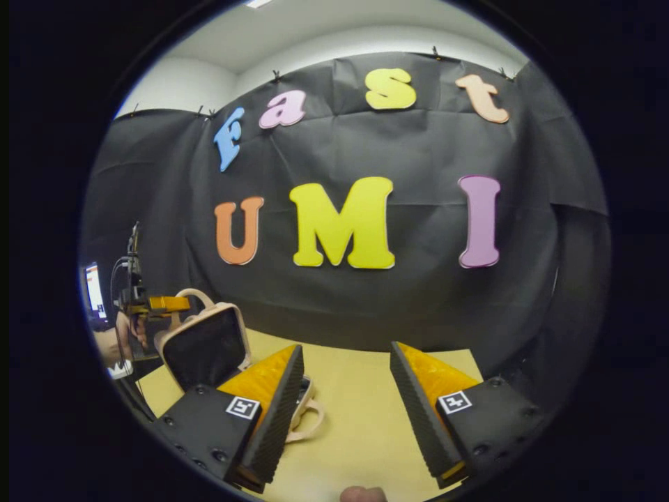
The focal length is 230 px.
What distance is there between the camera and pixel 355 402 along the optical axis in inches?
20.28

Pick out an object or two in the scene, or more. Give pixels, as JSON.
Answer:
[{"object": "suitcase", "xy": [204, 345]}]

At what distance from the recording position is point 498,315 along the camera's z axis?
596 mm

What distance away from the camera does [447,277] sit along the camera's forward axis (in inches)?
25.22

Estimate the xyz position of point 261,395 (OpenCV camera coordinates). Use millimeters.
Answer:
(-34, 74, 81)

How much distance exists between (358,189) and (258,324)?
2.494 feet

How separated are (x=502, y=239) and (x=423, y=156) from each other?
1.251 feet

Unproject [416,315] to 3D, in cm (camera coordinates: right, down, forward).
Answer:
(27.1, 23.6, 69.1)

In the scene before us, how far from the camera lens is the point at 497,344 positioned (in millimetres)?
602

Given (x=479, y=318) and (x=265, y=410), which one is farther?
(x=479, y=318)

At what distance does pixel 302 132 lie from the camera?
75.4 cm

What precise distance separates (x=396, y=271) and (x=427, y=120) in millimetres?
582

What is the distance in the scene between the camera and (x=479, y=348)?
2.061ft

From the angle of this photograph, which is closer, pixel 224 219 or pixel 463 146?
pixel 463 146

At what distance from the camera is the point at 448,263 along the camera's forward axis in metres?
0.635

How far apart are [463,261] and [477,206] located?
198mm

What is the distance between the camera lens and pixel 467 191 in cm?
58.7
